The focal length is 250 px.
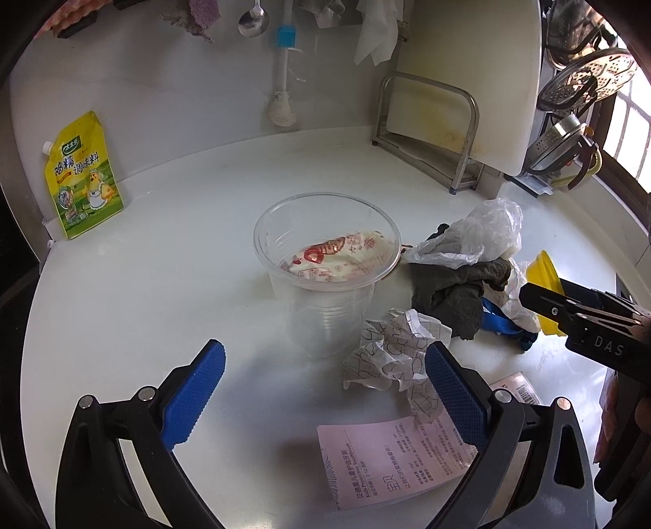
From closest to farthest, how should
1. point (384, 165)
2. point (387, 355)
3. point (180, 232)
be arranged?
point (387, 355), point (180, 232), point (384, 165)

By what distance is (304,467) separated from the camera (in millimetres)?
116

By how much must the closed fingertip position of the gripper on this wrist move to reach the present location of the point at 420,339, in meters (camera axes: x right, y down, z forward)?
(0.055, 0.004, 0.002)

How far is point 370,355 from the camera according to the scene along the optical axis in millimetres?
137

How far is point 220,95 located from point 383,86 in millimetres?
293

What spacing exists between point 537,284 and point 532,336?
0.066 meters

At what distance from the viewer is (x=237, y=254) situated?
0.231m

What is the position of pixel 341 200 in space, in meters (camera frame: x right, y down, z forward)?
(0.009, -0.041, 0.137)

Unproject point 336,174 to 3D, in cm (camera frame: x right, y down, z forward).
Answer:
(1.6, -14.7, 35.4)

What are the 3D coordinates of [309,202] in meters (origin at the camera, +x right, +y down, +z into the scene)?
(-0.009, -0.040, 0.137)

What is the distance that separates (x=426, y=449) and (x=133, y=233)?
369mm

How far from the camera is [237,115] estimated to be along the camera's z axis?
319mm

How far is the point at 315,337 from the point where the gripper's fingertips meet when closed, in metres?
0.050

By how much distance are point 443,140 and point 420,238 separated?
20.1 cm

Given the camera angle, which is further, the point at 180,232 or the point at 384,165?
the point at 384,165

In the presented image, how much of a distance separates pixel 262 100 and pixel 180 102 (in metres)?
0.133

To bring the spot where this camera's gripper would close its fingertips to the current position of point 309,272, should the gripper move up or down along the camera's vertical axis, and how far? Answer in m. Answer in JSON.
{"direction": "up", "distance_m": 0.035}

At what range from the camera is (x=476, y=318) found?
6.37 inches

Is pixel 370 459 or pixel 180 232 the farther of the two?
pixel 180 232

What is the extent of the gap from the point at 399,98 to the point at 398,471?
1.684 ft

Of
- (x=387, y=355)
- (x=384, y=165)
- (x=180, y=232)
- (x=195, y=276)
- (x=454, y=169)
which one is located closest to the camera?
(x=387, y=355)

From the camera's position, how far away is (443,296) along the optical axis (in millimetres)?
179

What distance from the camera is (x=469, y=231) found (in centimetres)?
16.8

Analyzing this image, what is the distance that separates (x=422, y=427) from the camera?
0.418 ft

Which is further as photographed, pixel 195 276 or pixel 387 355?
pixel 195 276

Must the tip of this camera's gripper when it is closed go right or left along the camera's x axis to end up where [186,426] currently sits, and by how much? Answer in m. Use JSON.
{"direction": "left", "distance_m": 0.049}

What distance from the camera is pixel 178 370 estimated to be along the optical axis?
0.078 m
